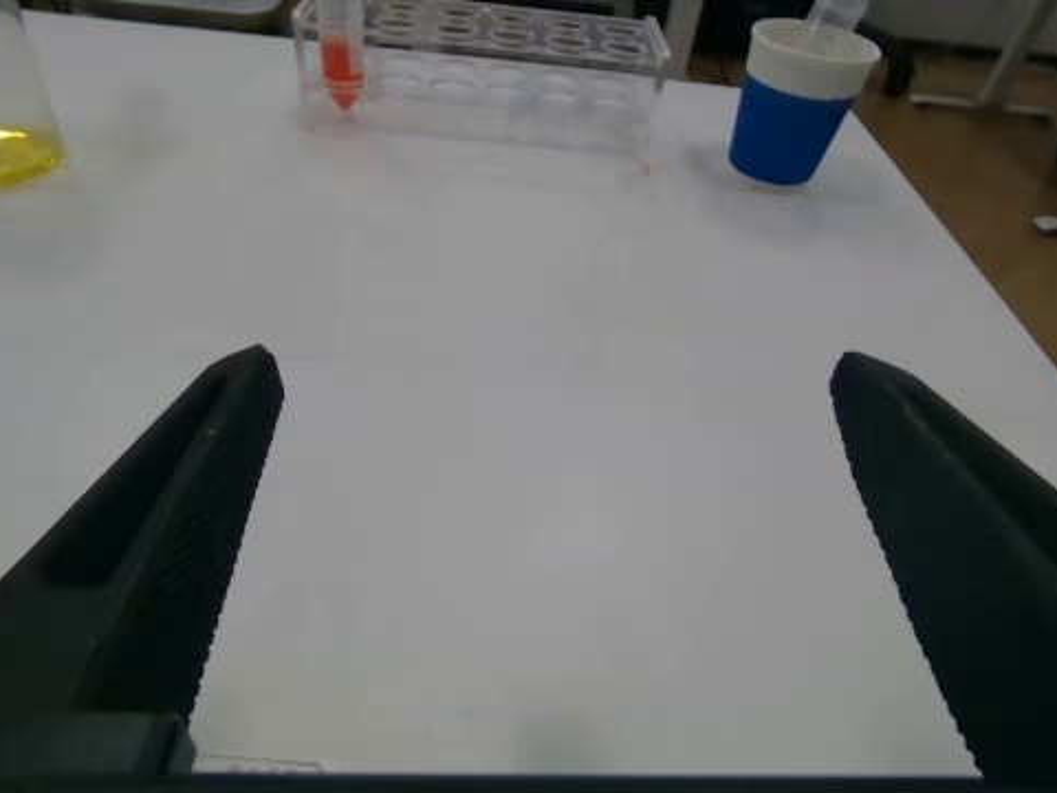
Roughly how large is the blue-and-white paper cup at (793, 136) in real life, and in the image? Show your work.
True span ≈ 8.6 cm
Edges: (781, 186), (813, 53)
Span in pixels = √((813 − 781)² + (186 − 53)²) = 137 px
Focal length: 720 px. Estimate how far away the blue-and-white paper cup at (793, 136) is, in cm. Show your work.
Depth = focal length × true span ÷ span in pixels = 720 × 8.6 ÷ 137 = 45.2 cm
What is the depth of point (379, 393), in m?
0.31
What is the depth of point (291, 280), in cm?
36.6
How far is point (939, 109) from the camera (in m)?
2.69
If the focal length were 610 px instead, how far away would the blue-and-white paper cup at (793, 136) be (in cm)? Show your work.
Depth = focal length × true span ÷ span in pixels = 610 × 8.6 ÷ 137 = 38.3 cm
